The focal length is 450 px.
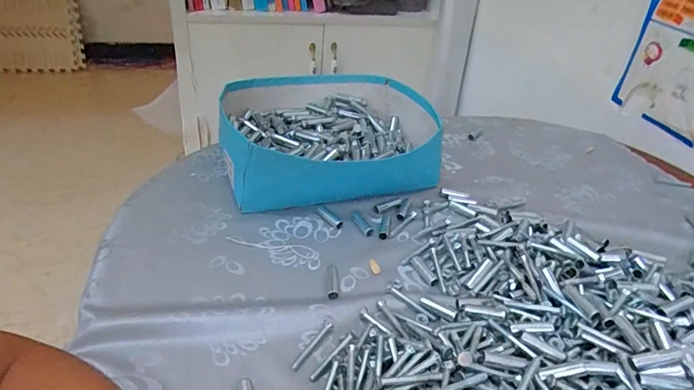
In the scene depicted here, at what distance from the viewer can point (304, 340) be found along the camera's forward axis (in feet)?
1.335

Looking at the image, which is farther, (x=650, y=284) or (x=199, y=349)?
(x=650, y=284)

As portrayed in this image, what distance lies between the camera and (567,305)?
1.431 ft

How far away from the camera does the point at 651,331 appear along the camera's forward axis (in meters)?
0.414

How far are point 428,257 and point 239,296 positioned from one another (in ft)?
0.693

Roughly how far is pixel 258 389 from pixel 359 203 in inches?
10.93

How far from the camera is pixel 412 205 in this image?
1.939 feet

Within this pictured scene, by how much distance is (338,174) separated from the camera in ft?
1.774

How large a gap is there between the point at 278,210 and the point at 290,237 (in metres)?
0.051

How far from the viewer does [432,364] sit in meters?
0.366

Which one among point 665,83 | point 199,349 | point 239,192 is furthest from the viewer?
point 665,83

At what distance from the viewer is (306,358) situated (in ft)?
1.280

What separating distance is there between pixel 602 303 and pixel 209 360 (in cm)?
38.1

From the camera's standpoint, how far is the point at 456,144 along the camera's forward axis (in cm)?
76.0

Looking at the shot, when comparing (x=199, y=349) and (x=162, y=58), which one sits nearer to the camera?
(x=199, y=349)

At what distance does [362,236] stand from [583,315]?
0.798 feet

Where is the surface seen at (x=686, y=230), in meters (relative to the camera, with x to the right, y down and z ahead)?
(0.459, 0.048, 0.604)

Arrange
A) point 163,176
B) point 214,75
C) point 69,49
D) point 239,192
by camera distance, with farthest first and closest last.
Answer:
point 69,49, point 214,75, point 163,176, point 239,192

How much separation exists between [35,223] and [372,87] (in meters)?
1.418

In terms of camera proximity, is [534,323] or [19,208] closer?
[534,323]

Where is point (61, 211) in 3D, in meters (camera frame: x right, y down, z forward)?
(-1.027, 0.059, 1.604)

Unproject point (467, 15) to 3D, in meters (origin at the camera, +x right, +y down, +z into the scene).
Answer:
(0.358, -0.530, 1.320)

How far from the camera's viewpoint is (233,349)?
39.2cm
